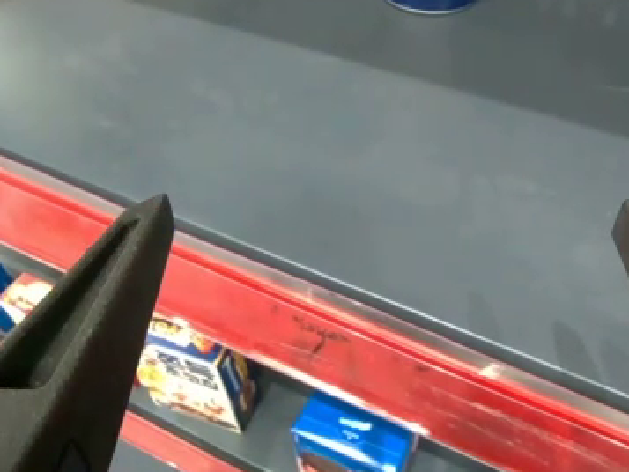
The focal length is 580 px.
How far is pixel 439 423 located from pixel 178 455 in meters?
0.459

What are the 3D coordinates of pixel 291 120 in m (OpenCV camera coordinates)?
(-0.012, -0.065, 0.329)

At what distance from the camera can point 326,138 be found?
319mm

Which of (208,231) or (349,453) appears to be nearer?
(208,231)

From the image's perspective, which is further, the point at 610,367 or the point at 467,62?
the point at 467,62

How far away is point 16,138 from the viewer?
1.059 ft

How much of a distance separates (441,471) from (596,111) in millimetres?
388

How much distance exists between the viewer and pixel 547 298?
0.253 metres

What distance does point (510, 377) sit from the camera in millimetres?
234

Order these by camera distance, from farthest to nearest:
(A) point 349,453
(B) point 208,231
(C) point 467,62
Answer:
(A) point 349,453 → (C) point 467,62 → (B) point 208,231

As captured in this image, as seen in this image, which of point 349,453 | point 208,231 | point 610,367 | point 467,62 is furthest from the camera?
point 349,453

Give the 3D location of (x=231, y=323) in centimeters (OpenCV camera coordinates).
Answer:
(-4.1, 4.4, 29.5)

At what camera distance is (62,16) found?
39.8cm

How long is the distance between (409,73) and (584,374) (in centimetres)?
20.5

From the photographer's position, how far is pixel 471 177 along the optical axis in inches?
11.74

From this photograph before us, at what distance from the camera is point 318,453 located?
0.489 meters

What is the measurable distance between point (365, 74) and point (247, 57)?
76 millimetres

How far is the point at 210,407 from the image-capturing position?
23.17 inches

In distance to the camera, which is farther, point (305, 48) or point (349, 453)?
point (349, 453)

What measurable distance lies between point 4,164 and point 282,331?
16.9cm

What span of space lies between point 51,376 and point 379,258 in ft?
0.654

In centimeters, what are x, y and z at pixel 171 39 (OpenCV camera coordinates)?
(-9.1, -12.7, 38.1)

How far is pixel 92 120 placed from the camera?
0.332 metres
